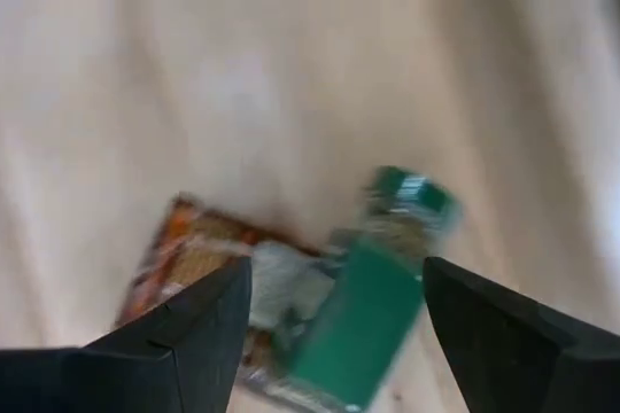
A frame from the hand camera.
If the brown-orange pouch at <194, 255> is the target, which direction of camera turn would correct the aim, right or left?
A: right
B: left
B: left

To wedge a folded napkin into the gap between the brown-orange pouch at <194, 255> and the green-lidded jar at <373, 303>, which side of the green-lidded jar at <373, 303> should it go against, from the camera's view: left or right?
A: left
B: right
A: left

